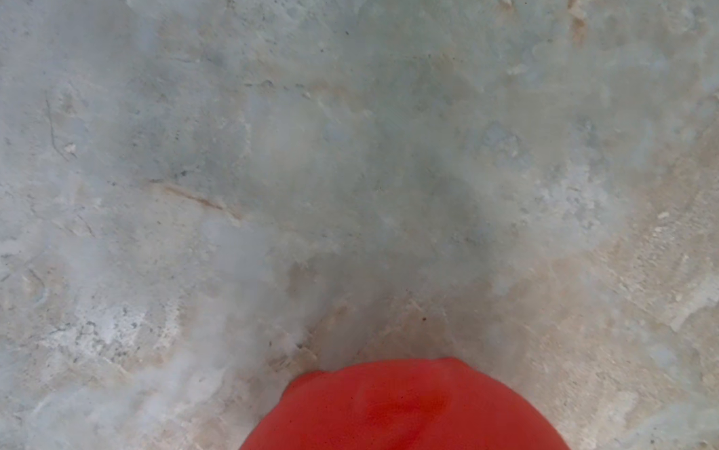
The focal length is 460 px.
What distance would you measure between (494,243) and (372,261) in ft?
0.151

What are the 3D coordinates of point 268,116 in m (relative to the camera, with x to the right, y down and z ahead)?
(-0.030, -0.034, 0.160)

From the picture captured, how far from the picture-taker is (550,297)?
16.7 cm

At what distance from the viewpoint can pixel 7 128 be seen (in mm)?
158

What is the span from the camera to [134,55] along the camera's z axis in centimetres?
15.8

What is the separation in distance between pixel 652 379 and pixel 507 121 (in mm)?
112

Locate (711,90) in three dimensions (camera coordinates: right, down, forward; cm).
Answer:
(13.6, -4.8, 16.6)

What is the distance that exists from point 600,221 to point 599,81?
49 millimetres

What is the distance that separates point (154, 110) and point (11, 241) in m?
0.061

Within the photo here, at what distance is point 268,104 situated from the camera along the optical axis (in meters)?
0.160

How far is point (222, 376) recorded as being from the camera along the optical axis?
0.535 ft

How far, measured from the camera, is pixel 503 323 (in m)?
0.167

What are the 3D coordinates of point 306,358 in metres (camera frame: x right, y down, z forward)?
(-0.018, 0.045, 0.164)

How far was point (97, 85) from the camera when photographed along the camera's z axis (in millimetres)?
158

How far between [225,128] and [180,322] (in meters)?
0.064

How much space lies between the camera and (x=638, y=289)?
16.8 cm

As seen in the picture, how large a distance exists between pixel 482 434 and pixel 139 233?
0.411ft

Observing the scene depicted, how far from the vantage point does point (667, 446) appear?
0.172 m
